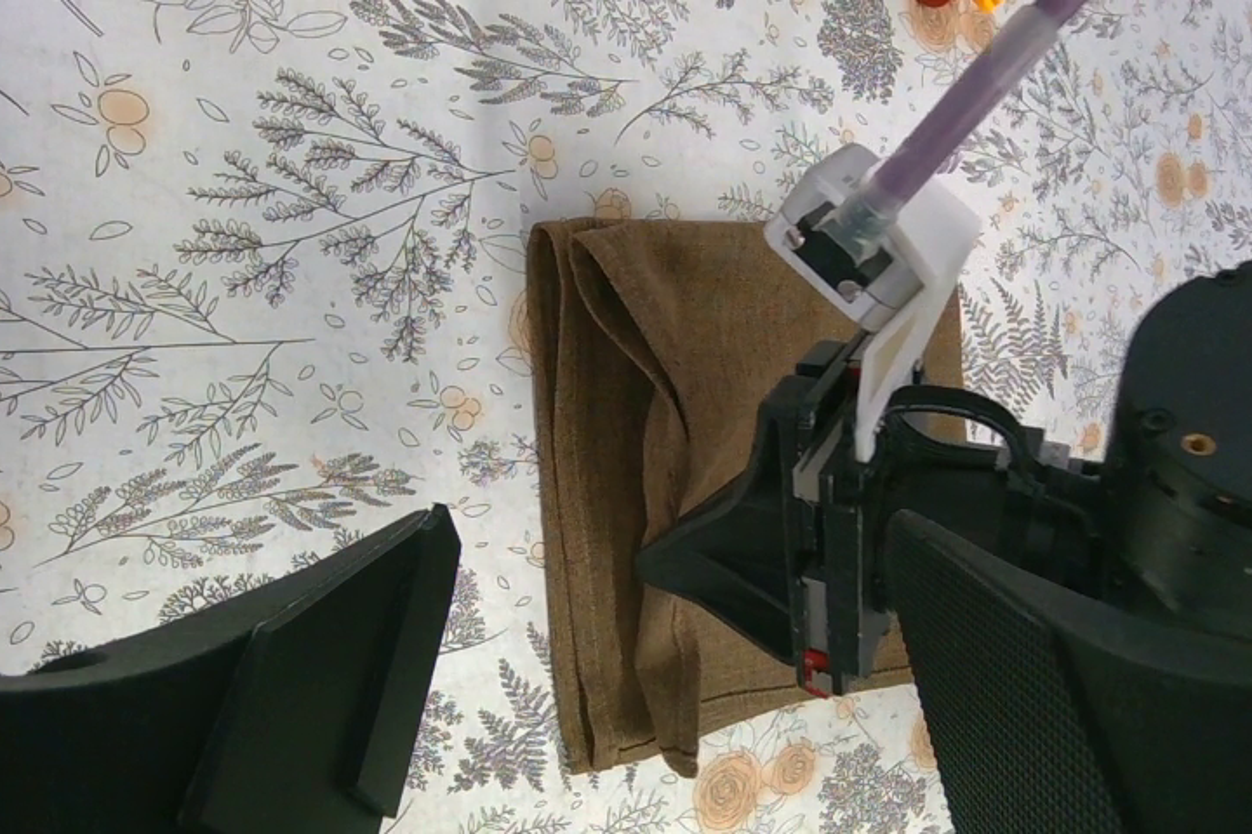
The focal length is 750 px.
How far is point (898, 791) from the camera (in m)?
0.42
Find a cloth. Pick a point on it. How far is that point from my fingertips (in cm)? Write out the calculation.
Where the fingertips would meet: at (665, 519), depth ≈ 14.9 cm
Cloth: at (659, 369), depth ≈ 31.3 cm
Ahead = object depth - fingertip depth = 31.3 - 14.9 = 16.4 cm
Right of the fingertips ≈ -0.5 cm
Down from the fingertips ≈ -4.2 cm
Distance = √(ahead² + right² + down²) = √(16.4² + (-0.5)² + (-4.2)²) = 16.9 cm
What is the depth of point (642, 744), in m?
0.33
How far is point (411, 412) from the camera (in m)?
0.28
